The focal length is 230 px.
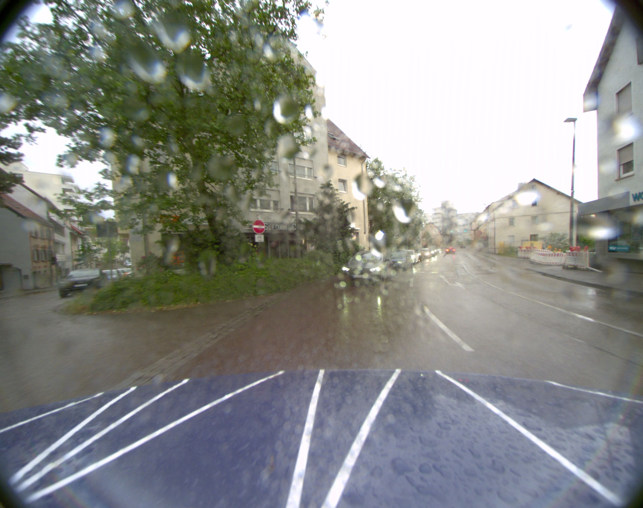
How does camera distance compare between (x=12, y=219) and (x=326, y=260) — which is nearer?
(x=326, y=260)

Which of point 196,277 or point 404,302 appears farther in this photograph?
point 196,277

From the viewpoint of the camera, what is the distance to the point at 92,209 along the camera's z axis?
26.1 feet

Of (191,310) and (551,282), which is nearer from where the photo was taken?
(191,310)

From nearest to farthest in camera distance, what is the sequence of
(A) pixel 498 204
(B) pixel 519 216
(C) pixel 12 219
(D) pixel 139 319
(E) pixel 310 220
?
(D) pixel 139 319, (E) pixel 310 220, (C) pixel 12 219, (B) pixel 519 216, (A) pixel 498 204

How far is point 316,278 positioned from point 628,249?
1438 centimetres

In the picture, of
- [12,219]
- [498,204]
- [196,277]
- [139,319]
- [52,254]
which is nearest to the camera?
[139,319]

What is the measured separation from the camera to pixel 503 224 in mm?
37648

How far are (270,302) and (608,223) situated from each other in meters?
16.9

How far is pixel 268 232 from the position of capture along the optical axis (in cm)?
1535

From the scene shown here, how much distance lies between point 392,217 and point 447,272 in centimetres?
1688

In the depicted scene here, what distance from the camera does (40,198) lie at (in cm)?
2682

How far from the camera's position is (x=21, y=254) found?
70.9 ft

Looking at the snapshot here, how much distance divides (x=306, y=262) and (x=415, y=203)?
3079cm

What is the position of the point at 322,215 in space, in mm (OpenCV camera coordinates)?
(-4, -2456, 13696)

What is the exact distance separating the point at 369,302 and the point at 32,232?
34.0 meters

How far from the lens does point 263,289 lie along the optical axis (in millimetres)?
8286

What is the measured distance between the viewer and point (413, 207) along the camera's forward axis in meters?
31.7

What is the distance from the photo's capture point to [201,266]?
8.68 metres

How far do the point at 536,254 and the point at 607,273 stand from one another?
1072cm

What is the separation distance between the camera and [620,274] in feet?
36.0

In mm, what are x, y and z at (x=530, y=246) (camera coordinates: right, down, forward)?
(23749, -1157, 25888)

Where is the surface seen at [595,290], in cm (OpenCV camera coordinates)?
(1030, 127, 853)
